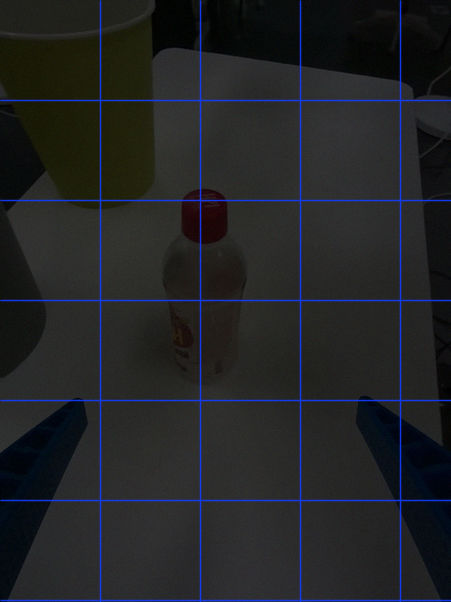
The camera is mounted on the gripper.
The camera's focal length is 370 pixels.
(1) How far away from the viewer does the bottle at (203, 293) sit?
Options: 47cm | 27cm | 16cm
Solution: 27cm
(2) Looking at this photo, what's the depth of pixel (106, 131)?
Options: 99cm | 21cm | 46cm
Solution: 46cm
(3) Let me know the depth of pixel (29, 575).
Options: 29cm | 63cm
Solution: 29cm
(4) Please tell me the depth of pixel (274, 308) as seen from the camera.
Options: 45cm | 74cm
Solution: 45cm
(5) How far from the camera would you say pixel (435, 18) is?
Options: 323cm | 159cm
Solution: 323cm
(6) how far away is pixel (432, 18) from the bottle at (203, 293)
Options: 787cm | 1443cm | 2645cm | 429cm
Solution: 429cm
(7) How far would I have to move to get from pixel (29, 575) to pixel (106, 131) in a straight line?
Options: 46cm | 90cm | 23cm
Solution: 46cm
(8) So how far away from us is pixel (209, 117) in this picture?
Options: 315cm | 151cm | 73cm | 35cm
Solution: 73cm
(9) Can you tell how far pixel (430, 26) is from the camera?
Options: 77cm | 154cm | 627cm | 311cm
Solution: 311cm
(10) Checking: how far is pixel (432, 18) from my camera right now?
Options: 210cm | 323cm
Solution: 323cm
